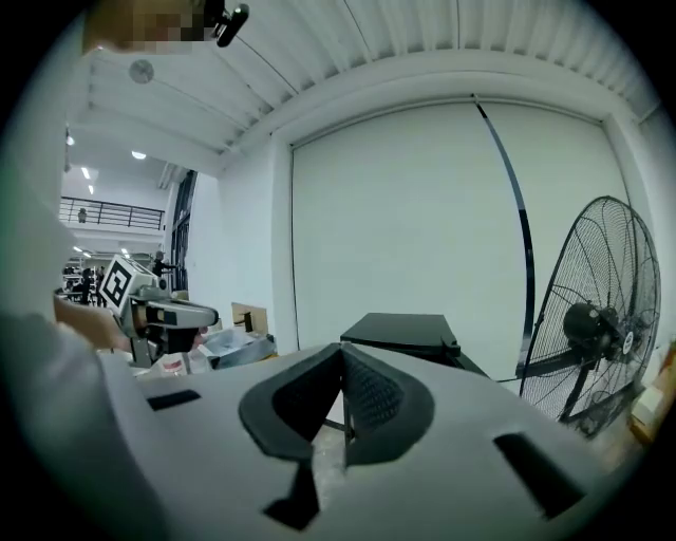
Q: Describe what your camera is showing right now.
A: A fisheye view past a gripper's black-padded fingers shows a bright white indoor space with a large pale panel, a big black fan on the right, and a person on the left holding a device with a square black-and-white marker.
Q: Please determine how far apart the point at pixel 407,333 and point 357,223 are.
A: Around 0.85 meters.
Q: So which is further, the point at pixel 407,333 or point 319,340?
A: Point 319,340.
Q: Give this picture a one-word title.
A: Workshop
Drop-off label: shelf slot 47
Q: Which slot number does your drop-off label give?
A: Slot 47
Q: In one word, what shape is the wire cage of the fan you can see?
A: Round
